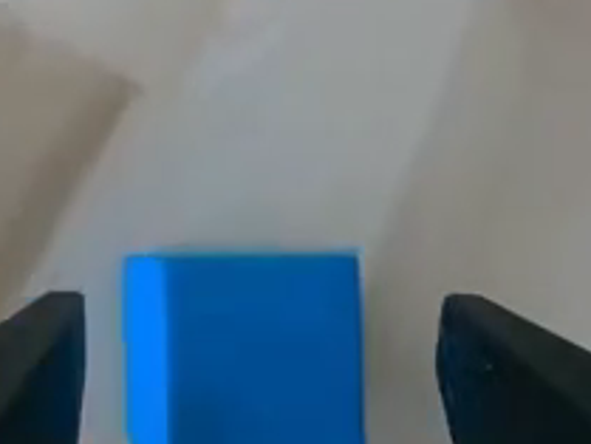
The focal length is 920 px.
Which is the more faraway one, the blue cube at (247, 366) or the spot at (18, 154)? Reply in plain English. Ranking the blue cube at (247, 366) and the spot at (18, 154) by depth, the farther comes out as the spot at (18, 154).
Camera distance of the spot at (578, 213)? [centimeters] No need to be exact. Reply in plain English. The estimated depth of the spot at (578, 213) from the camera is 18 centimeters.
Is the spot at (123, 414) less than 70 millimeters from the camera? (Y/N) N.
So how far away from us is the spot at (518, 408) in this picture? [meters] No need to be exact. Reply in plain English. In this image, the depth of the spot at (518, 408) is roughly 0.09 meters.
